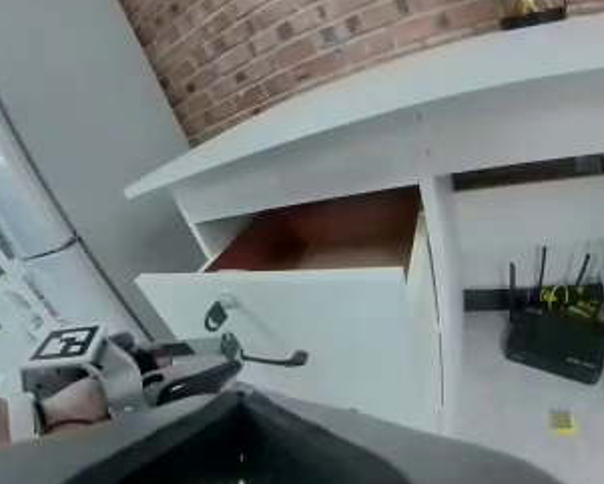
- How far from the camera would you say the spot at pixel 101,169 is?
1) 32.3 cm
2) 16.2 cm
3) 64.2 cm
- 3)
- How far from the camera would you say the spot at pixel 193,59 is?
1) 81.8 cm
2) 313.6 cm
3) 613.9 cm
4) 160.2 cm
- 1)
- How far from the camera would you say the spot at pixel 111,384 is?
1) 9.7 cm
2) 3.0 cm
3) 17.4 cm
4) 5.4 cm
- 3)
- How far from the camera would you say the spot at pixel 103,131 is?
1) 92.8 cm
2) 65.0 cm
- 2)
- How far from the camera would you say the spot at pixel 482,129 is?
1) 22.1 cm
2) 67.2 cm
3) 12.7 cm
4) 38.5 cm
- 1)
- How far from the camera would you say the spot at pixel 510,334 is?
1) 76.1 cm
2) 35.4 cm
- 1)
